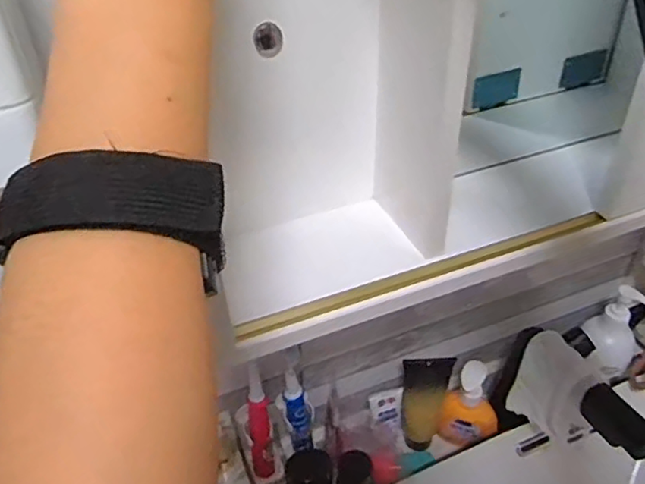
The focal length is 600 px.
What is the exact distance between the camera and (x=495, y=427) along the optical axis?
74.7cm

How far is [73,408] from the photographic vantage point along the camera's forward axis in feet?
0.473

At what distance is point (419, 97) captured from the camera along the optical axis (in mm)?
425

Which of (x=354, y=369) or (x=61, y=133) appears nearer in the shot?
(x=61, y=133)

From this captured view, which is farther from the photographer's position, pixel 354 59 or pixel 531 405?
pixel 531 405

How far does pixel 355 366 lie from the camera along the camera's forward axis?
2.322 feet

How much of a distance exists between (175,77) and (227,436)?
1.736ft

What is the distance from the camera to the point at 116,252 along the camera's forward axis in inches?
6.29

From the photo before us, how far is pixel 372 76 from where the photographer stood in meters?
0.460

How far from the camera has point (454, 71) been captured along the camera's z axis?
36.6cm

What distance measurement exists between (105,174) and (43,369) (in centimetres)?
5.4

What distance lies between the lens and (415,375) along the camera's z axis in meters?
0.700

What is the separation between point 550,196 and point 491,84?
0.157 m

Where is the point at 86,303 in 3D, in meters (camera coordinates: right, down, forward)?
(-0.060, 0.016, 0.153)

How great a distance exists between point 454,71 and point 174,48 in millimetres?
224

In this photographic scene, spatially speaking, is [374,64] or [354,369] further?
[354,369]

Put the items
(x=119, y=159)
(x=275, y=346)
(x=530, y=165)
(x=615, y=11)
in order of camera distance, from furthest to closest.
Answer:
(x=615, y=11) → (x=530, y=165) → (x=275, y=346) → (x=119, y=159)

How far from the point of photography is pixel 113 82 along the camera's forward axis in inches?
7.10

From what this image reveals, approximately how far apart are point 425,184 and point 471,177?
0.114m

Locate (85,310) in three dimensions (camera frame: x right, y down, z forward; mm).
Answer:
(-60, 17, 153)

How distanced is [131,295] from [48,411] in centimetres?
3.4

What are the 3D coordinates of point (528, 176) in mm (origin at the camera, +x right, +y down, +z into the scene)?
(190, -60, 552)

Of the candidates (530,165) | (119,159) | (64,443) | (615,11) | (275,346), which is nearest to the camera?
(64,443)
